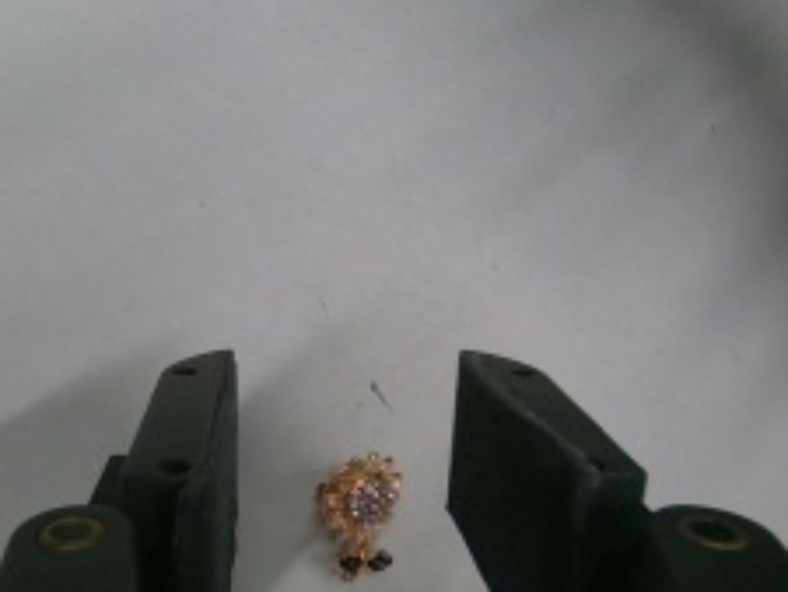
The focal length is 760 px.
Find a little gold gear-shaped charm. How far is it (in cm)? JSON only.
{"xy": [358, 492], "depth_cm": 12.8}
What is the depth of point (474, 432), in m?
0.097
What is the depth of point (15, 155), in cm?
11.9
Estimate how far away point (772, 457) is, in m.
0.187
